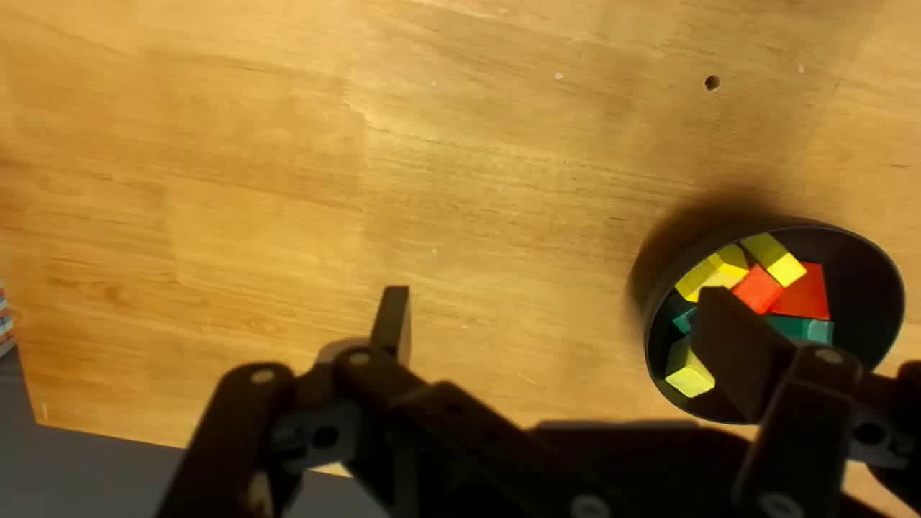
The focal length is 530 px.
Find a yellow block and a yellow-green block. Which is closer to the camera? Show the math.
Yellow block: pixel (721, 270), depth ≈ 36.4 cm
Yellow-green block: pixel (688, 376), depth ≈ 40.0 cm
Comparison: 36.4 < 40.0
Closer: yellow block
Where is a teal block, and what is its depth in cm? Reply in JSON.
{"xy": [807, 329], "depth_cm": 38.6}
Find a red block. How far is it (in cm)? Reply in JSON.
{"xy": [804, 297], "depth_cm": 38.8}
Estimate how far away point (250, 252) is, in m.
0.431
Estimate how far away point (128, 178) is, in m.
0.406
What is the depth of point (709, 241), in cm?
36.0
